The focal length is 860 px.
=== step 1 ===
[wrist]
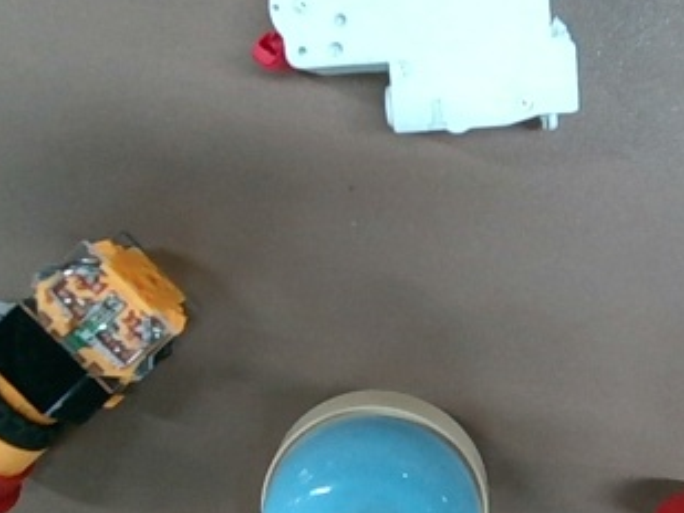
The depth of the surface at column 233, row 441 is 9.9 inches.
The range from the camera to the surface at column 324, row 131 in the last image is 9.2 inches.
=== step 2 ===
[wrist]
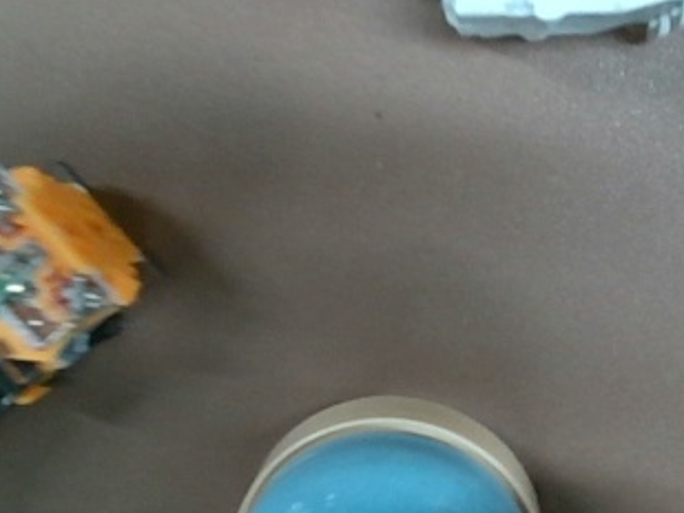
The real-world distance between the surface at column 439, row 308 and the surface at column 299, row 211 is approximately 1.3 inches.
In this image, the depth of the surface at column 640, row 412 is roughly 6.7 inches.
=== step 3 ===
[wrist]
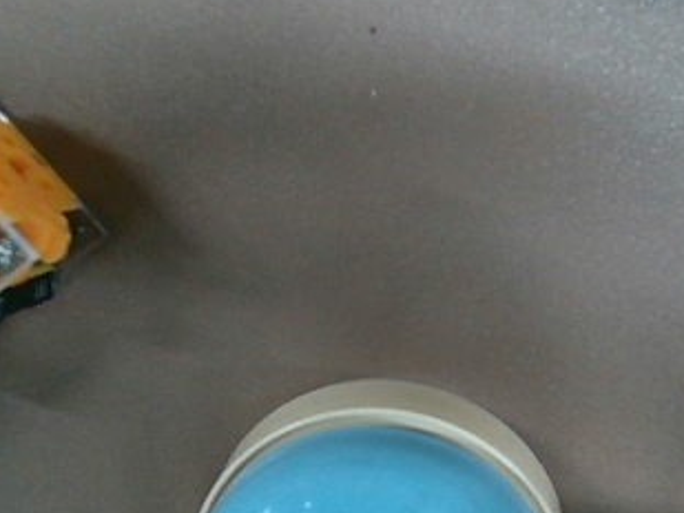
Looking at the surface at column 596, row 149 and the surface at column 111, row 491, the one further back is the surface at column 111, row 491.
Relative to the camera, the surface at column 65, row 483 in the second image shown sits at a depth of 7.5 inches.
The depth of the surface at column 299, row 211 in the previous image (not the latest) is 6.9 inches.
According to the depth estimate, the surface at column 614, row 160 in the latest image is 5.2 inches from the camera.
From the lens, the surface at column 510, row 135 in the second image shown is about 6.5 inches away.
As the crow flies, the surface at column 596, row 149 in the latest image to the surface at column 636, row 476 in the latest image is 2.2 inches.
